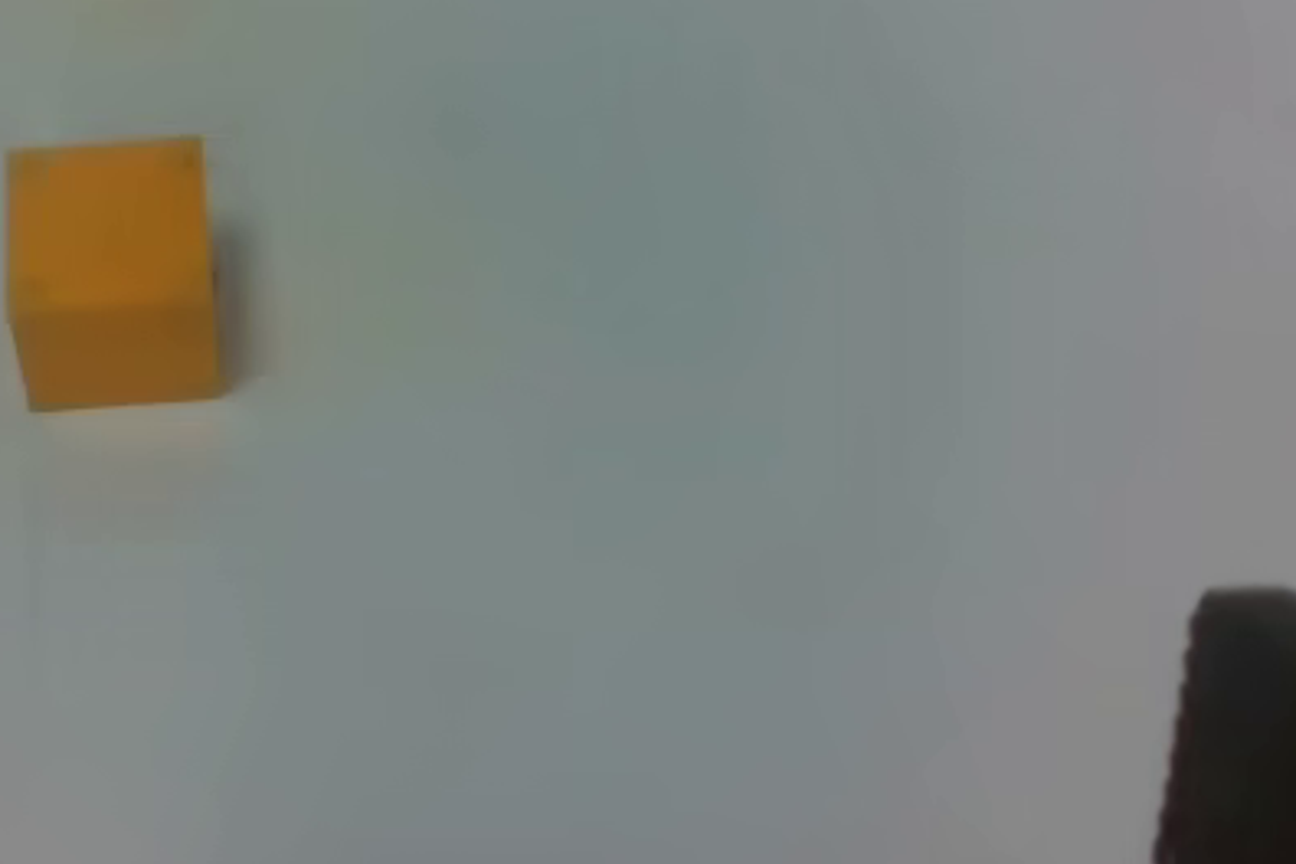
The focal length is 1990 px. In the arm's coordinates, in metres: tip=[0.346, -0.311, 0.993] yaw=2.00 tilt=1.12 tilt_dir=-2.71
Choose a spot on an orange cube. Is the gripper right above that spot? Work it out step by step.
Orange cube: pixel (109, 276)
Going straight down, the gripper lands: below the picture
Gap right in the picture ≈ -0.046 m
Gap up in the picture ≈ 0.189 m
Picture right, in the arm's axes = (cos(yaw), sin(yaw)) = (cos(2.00), sin(2.00)) = (-0.416, 0.909)
Picture up, in the arm's axes = (-sin(yaw), cos(yaw)) = (-0.909, -0.416)
Move = gap right * picture right + gap up * picture up = -0.046 * (-0.416, 0.909) + 0.189 * (-0.909, -0.416) = (-0.153, -0.120) m
Goal = tip + move = (0.346, -0.311) + (-0.153, -0.120) = (0.193, -0.431) m
Length of the move = sqrt((-0.153)^2 + (-0.120)^2) = 0.194 m
Lined up (within 0.02 m)? 0.194 >= 0.02, so no
